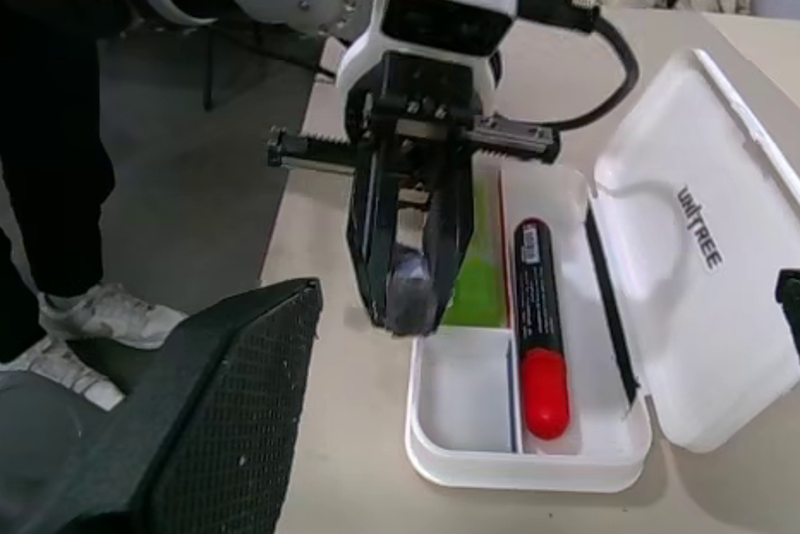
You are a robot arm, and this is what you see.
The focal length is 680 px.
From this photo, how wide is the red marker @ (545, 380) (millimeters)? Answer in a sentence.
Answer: The span of the red marker @ (545, 380) from edge to edge is 18 mm.
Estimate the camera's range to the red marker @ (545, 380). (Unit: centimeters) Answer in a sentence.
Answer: The z-distance from the camera to the red marker @ (545, 380) is 25.9 cm.
